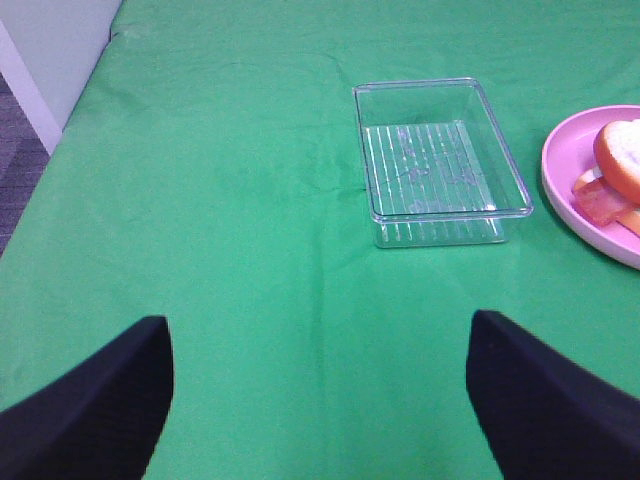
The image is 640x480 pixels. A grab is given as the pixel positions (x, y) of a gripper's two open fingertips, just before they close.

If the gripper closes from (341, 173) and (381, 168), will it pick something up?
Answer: Yes

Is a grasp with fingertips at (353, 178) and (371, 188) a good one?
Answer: No

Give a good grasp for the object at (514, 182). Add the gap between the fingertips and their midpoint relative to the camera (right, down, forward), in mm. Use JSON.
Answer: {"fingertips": [[463, 155], [527, 177]], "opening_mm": 63, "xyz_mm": [170, -50, 478]}

